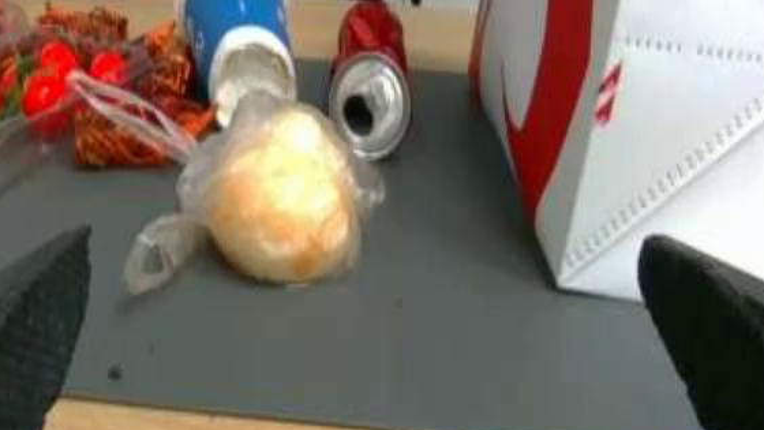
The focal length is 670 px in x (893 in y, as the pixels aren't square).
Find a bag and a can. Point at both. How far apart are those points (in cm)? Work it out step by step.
Bag: at (715, 45), depth ~ 28.6 cm
Can: at (370, 104), depth ~ 43.4 cm
Difference across the image ~ 13.5 cm
Depth difference = 43.4 - 28.6 = 14.8 cm
Total distance = sqrt(difference across the image**2 + depth difference**2) = sqrt(13.5**2 + 14.8**2) = 20.0 cm
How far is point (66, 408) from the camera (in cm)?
24.7
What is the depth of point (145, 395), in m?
0.252
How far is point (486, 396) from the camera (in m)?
0.267
